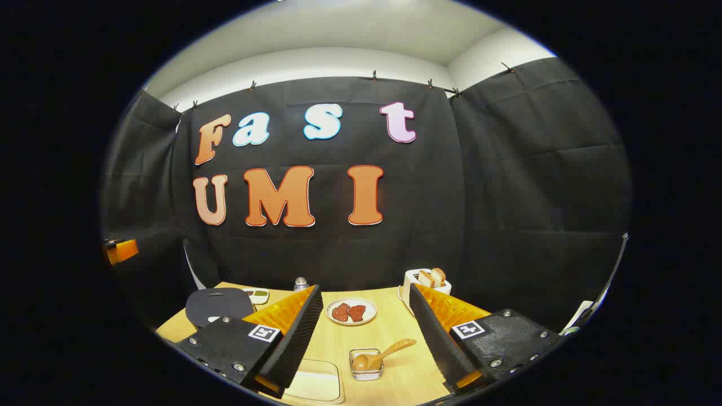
Prompt: Figure out whether the point at [441, 259] or the small bottle at [300, 283] is nearer the camera.
Response: small bottle at [300, 283]

Prompt: Figure out whether the point at [430, 294] or the point at [210, 168] is nearer the camera.
Response: point at [430, 294]

Prompt: How much distance lies between the point at [285, 211] and the small bottle at [300, 283], point to point in metres?
Response: 0.402

Prompt: The point at [430, 294] to the point at [233, 259], how far in metres?
Response: 1.080

Prompt: Estimate the distance between the camera and the point at [410, 265]. Use metres.
Response: 0.906

Prompt: If I'm looking through this camera, how far away is the point at [285, 211] in metres?
Response: 0.809

Prompt: Is distance camera to the point at [233, 259] smaller than 0.5 metres? Reply YES or NO.
Response: NO.

